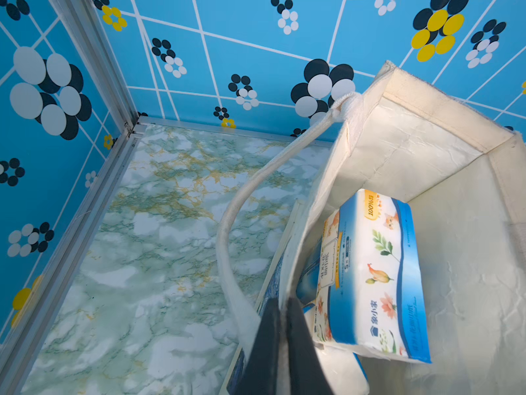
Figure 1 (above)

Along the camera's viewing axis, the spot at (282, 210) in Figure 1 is 18 in out.
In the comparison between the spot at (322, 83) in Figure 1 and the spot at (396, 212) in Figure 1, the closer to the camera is the spot at (396, 212) in Figure 1.
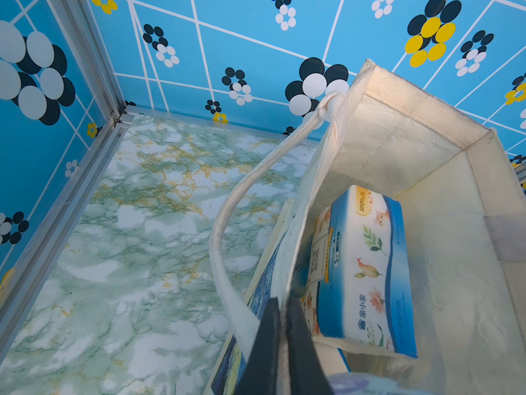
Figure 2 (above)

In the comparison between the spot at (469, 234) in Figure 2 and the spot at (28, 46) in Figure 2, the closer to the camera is the spot at (469, 234) in Figure 2.
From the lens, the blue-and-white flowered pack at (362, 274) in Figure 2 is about 8 in away.
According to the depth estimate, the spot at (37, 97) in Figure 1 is 14 in from the camera.
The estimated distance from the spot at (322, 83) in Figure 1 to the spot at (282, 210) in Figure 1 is 11 in.
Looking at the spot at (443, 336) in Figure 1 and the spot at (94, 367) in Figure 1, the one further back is the spot at (94, 367) in Figure 1.
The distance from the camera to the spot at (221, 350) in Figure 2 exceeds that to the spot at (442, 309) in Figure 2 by 4 in.
